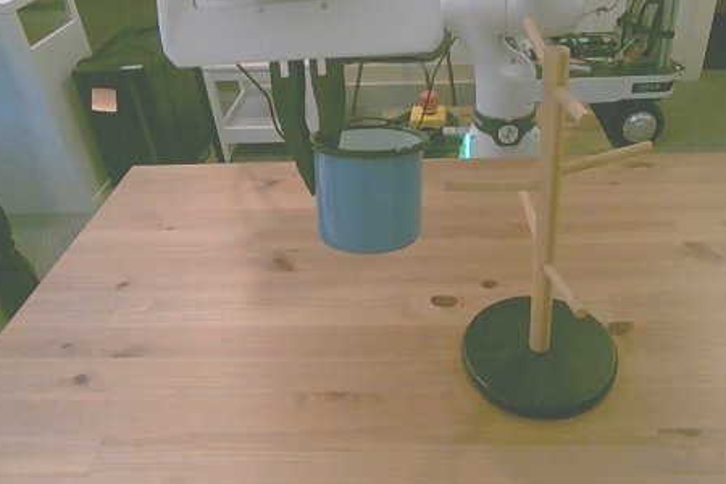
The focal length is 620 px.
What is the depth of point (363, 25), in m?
0.422
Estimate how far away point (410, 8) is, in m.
0.415
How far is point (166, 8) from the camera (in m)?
0.433
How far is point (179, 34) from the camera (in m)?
0.440
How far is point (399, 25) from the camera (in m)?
0.419
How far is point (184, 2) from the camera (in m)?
0.433
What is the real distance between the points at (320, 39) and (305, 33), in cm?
1.1
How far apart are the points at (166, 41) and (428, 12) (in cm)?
18.7
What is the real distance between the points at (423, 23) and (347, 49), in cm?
5.5
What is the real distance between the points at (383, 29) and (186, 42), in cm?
14.2
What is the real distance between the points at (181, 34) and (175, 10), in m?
0.017
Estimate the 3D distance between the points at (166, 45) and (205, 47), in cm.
2.9
